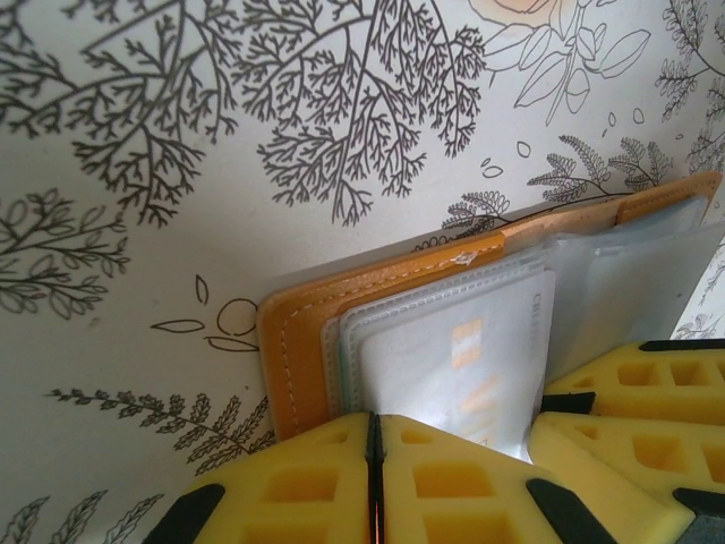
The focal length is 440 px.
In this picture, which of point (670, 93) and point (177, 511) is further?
point (670, 93)

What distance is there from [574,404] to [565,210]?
0.053 metres

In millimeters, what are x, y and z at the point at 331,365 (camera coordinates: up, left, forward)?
(-18, 7, 85)

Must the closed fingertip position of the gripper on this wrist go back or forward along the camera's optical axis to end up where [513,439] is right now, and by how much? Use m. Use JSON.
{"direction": "forward", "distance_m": 0.028}

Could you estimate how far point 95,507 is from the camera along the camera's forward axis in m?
0.073

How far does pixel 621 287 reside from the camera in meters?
0.128

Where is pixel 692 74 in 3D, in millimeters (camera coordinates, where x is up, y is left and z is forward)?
(59, -97, 130)

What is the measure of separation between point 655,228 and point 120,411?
0.462 ft

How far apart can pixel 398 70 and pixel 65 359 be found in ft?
0.226

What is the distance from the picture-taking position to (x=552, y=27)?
0.092 meters

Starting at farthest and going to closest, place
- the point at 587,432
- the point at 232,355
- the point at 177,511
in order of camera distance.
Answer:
the point at 587,432 → the point at 232,355 → the point at 177,511

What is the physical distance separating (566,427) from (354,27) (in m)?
0.105

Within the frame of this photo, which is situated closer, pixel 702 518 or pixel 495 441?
pixel 702 518

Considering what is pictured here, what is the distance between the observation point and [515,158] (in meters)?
0.100

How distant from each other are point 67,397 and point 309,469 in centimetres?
3.8

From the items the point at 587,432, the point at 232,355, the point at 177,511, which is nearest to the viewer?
the point at 177,511

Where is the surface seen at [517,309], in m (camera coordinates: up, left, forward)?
(-0.009, -0.035, 0.104)

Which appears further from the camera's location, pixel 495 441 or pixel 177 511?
pixel 495 441

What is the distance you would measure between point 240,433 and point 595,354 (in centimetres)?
10.6

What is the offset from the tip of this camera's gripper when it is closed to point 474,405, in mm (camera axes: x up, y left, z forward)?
(2, -24, 14)

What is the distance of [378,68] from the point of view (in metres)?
0.073

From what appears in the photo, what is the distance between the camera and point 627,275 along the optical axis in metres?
0.127

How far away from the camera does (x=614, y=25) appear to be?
102 mm

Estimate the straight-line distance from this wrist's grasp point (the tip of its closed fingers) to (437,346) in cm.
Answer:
2.3

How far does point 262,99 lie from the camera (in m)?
0.065

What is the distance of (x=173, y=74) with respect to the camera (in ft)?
0.188

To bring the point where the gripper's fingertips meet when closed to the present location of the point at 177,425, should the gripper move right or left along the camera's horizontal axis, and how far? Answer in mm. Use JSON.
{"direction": "left", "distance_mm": 35}
